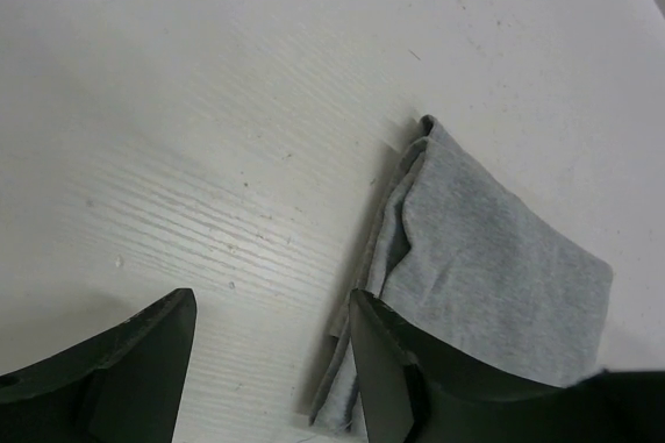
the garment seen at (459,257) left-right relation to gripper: right
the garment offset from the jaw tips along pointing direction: 7.9 centimetres
